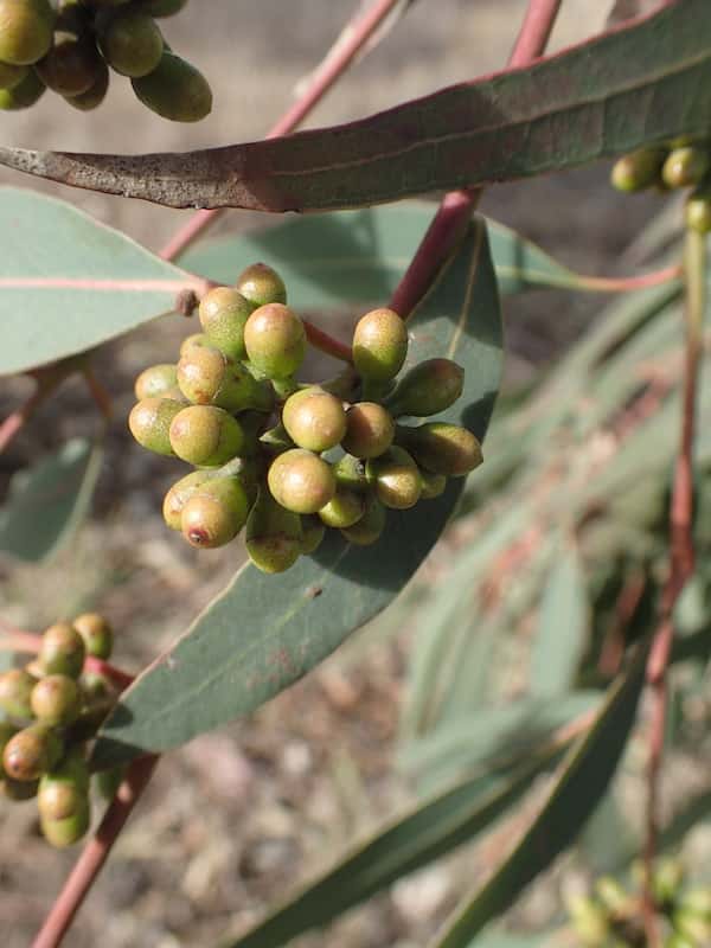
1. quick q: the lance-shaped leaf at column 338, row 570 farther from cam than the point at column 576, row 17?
No
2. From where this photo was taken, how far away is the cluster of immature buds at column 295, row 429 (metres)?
It's about 0.125 metres away.
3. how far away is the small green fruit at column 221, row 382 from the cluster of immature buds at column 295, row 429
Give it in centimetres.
About 0.8 centimetres.
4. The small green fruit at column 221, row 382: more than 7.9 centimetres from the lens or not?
Yes
